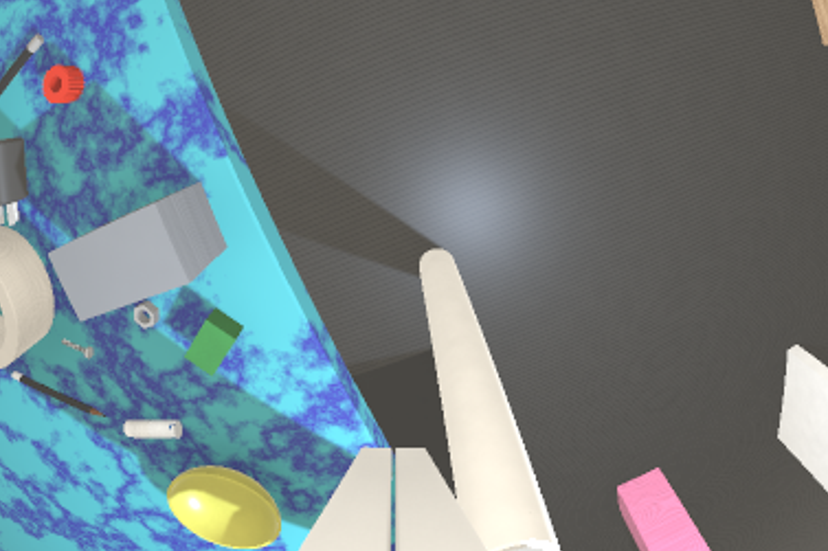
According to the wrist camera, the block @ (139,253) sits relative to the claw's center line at 0.004 m up.
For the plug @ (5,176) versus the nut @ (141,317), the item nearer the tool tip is the nut.
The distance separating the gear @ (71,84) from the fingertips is 0.286 m.
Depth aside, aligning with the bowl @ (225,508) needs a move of 0.147 m left and 0.252 m down.
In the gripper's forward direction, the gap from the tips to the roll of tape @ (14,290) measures 0.148 m.
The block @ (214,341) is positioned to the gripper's left.
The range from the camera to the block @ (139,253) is 0.217 m.
